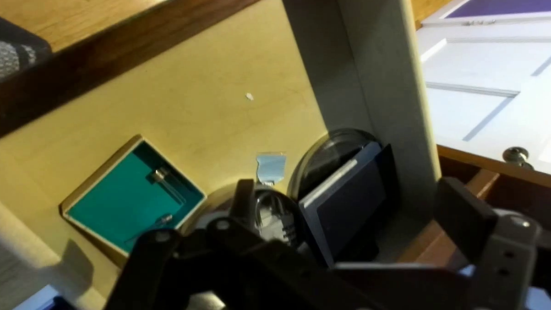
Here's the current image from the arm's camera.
### What depth does the camera see pixel (257, 1) at?
26.9 centimeters

### Would you say pixel (313, 160) is behind the drawer at (192, 101), depth-wise, from the camera's view? True or false?
true

### Looking at this photo, is pixel (362, 12) farther from the camera than pixel (249, 239)? True or false?
true

### the depth at pixel (263, 178)?
31.5 centimeters

### What is the depth value of pixel (256, 35)?
27.7 centimeters

### Let me know the depth of pixel (286, 76).
30.1 centimeters

### The drawer at (192, 101) from pixel (256, 35), distance?
7.7 centimeters

